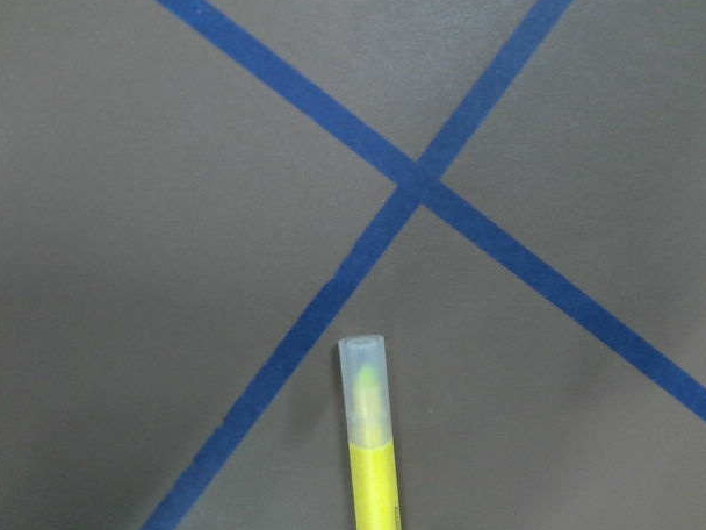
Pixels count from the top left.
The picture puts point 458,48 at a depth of 7.3 inches.
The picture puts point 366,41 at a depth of 7.2 inches.
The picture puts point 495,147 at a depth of 7.4 inches.
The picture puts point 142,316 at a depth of 7.2 inches.
